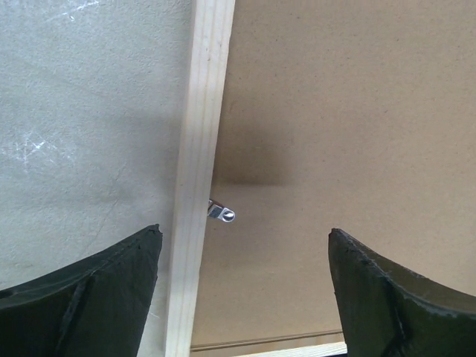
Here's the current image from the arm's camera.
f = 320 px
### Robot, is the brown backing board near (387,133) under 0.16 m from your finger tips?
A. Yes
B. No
A

